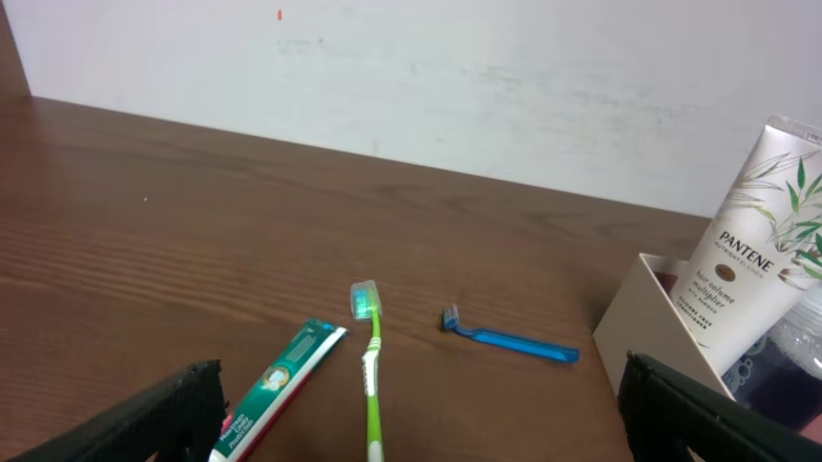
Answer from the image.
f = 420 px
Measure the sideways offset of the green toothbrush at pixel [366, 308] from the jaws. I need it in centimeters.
Maybe 3.8 cm left.
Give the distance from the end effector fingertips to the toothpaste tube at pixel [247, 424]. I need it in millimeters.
177 mm, roughly.
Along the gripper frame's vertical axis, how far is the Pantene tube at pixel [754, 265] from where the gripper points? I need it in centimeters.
In gripper coordinates, the vertical correction needed to align with the Pantene tube at pixel [754, 265] is 4.4 cm down.
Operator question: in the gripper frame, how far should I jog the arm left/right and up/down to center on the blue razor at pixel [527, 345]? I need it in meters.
Aligning the claw with the blue razor at pixel [527, 345] in gripper coordinates takes 0.091 m right and 0.157 m down.
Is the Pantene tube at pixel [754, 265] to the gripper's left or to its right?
Right, no doubt.
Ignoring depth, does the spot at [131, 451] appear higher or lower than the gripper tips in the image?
The spot at [131, 451] is lower in the image.
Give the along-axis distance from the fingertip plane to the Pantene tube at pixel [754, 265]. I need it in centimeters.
The Pantene tube at pixel [754, 265] is 12.6 cm ahead.
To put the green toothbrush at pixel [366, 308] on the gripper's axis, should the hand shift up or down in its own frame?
For pointing at the green toothbrush at pixel [366, 308], the required vertical shift in gripper coordinates is down.
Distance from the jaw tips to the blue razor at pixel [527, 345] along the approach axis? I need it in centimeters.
It's 18.9 cm.
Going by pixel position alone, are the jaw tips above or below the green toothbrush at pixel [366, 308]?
The jaw tips appear below the green toothbrush at pixel [366, 308] in the picture.
